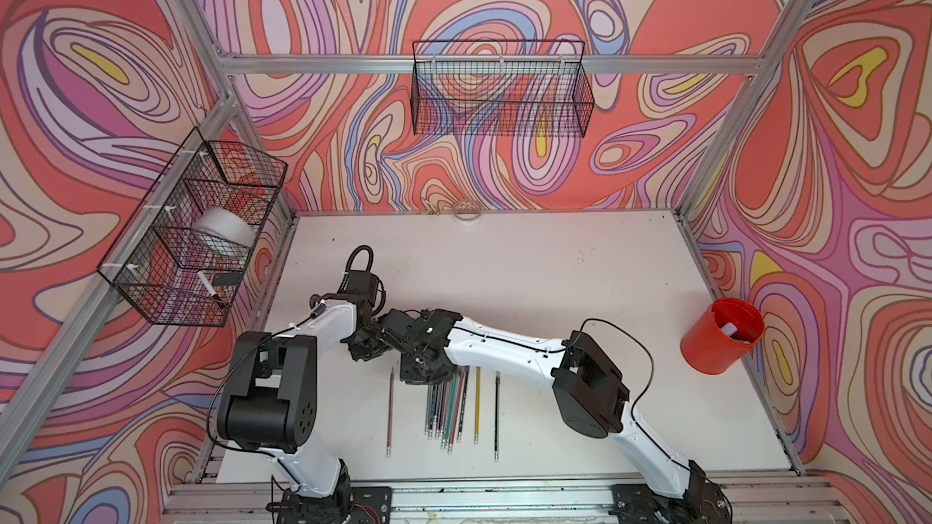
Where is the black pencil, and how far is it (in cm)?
(497, 383), 89.6 cm
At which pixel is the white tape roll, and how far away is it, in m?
(224, 223), 0.759 m
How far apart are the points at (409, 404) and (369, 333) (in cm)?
19.3
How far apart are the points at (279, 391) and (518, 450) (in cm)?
52.1
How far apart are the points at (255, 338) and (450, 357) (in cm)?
26.4
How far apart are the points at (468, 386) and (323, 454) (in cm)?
35.6
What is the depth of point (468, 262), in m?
1.121
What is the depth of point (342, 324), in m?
0.647
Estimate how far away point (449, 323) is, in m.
0.658
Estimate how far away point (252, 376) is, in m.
0.481
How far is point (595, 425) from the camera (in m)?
0.539
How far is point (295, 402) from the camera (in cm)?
47.0
